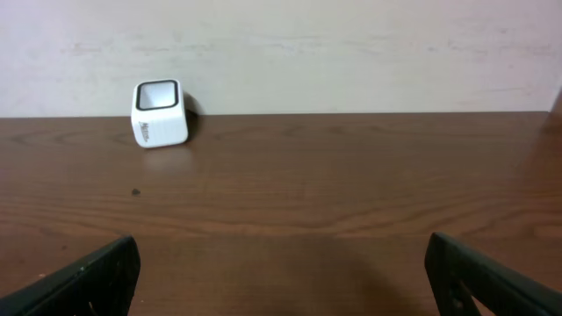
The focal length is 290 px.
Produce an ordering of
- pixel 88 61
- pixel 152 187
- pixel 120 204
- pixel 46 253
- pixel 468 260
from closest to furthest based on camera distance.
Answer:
pixel 468 260
pixel 46 253
pixel 120 204
pixel 152 187
pixel 88 61

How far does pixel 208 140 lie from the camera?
20.57 inches

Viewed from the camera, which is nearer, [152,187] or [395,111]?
[152,187]

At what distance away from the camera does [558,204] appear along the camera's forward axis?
1.148ft

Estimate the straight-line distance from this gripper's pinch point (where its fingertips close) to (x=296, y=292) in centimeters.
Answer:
19.0

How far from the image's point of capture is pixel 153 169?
0.444m

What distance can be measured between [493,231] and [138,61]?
2.108ft

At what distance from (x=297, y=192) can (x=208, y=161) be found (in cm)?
16.2

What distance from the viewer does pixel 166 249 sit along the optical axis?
30.8cm

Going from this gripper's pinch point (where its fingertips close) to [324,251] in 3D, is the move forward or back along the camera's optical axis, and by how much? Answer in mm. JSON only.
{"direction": "forward", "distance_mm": 204}

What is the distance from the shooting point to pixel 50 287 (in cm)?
6.4

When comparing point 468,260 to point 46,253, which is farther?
point 46,253

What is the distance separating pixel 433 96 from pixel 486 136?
13.3 cm

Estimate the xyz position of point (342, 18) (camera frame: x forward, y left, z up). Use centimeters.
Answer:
(52.1, -11.7, 25.4)

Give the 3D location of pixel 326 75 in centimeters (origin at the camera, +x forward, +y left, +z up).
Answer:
(57.4, -9.6, 16.3)

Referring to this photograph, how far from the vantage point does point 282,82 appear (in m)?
0.584

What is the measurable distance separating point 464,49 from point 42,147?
32.09 inches

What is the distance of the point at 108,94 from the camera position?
60.7 centimetres

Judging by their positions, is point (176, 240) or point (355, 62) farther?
point (355, 62)

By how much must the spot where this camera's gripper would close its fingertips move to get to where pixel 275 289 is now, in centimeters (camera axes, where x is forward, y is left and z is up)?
(16.9, 0.3, -8.8)

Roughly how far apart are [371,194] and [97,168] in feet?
1.373

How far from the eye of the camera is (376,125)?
556 millimetres

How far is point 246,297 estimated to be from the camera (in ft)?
0.847

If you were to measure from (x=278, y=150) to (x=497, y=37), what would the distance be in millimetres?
467

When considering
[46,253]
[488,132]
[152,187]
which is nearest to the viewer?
[46,253]

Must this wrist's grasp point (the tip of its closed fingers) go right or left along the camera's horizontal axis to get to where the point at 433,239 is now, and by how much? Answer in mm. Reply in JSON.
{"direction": "right", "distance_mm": 50}

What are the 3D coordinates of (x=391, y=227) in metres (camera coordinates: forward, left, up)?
(0.325, -0.129, -0.081)
